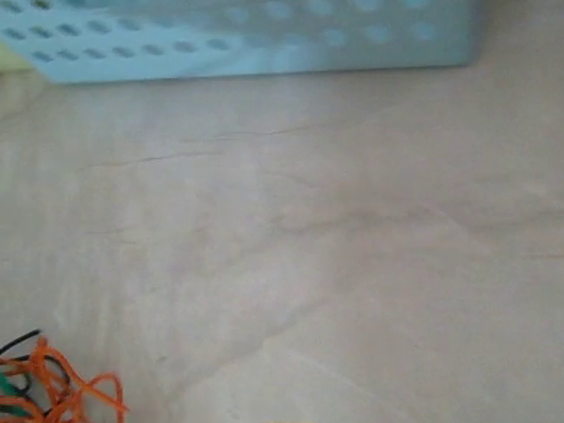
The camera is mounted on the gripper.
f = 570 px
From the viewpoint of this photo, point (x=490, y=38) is twenty centimetres away.
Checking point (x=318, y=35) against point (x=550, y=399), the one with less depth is point (x=550, y=399).
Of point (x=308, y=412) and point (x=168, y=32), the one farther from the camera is point (x=168, y=32).
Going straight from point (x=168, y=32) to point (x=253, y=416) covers fourteen centimetres.
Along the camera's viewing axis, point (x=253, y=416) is seventeen centimetres out.
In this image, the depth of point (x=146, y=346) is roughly twenty centimetres.
